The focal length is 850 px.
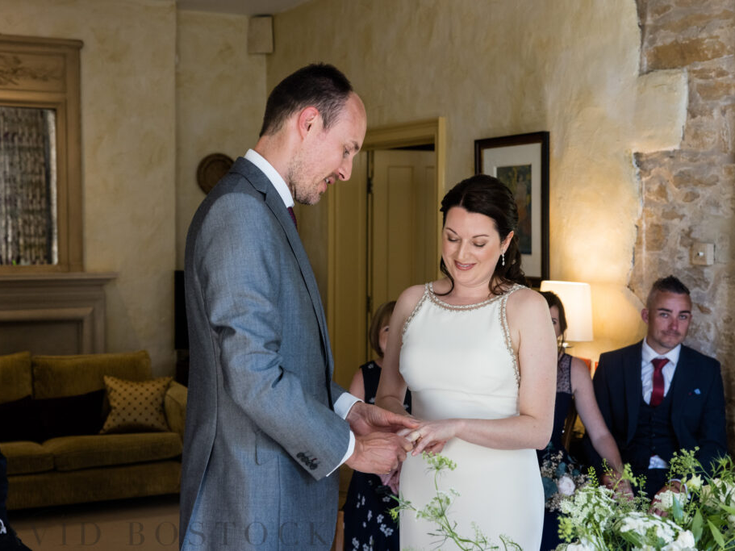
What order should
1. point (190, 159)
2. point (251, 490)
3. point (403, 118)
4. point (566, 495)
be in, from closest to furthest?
point (251, 490) → point (566, 495) → point (403, 118) → point (190, 159)

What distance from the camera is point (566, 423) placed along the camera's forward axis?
4215 mm

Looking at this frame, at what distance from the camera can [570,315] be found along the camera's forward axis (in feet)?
14.0

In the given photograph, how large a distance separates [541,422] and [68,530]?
401 centimetres

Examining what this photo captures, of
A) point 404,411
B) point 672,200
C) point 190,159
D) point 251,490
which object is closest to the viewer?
point 251,490

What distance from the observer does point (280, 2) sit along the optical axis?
7.52 m

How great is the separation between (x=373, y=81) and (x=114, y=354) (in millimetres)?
2877

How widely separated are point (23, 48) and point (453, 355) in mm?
5733

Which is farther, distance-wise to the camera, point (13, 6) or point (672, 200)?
point (13, 6)

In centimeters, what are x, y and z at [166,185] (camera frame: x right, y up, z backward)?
(-175, 79, -744)

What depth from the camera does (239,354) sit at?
1.82 meters

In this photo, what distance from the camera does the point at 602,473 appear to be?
3.84 metres

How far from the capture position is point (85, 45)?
23.5 feet

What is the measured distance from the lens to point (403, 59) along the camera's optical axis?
20.2ft

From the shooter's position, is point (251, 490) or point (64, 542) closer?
point (251, 490)

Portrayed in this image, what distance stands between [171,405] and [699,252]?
151 inches

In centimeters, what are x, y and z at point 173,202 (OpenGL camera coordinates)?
(-170, 65, -750)

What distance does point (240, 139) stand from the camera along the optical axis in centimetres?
804

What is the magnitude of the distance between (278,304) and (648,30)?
300 centimetres

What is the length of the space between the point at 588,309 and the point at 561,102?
1.22 meters

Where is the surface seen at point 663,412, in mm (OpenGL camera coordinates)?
(1315, -609, -3780)

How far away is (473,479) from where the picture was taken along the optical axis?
2567mm
